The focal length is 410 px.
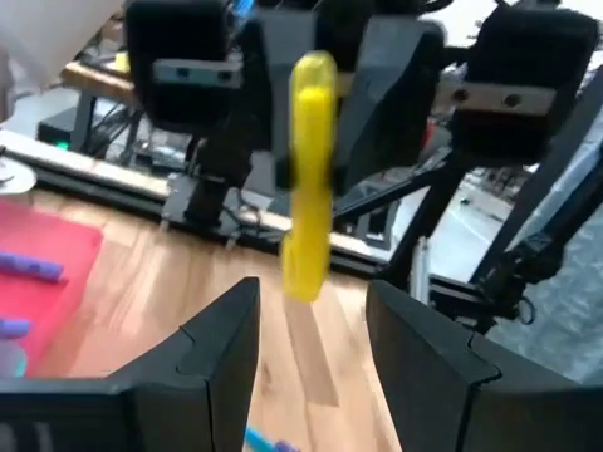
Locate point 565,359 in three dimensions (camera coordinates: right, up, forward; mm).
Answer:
(1327, -673, 2084)

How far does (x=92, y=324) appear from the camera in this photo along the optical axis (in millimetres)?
397

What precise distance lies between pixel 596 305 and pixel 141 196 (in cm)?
219.2

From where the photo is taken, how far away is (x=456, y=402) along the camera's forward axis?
2.56 inches

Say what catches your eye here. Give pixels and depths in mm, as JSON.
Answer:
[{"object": "yellow marker", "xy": [308, 176], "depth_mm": 115}]

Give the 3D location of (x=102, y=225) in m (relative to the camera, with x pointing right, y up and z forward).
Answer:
(-0.285, 0.001, 0.568)

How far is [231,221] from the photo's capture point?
0.69 meters

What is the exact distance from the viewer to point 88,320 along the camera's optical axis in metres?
0.40

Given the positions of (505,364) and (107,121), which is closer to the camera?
(505,364)

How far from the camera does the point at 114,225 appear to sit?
22.92 inches

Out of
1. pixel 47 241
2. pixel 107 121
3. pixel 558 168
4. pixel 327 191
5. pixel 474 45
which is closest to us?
pixel 327 191

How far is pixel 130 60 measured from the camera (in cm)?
17.9

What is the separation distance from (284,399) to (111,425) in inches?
15.98

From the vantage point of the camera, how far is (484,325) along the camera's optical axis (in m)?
0.81

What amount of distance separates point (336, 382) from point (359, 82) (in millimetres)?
392

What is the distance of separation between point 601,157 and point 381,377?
2.628 feet

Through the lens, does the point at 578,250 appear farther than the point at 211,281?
Yes

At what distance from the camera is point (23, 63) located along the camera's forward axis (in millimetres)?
359
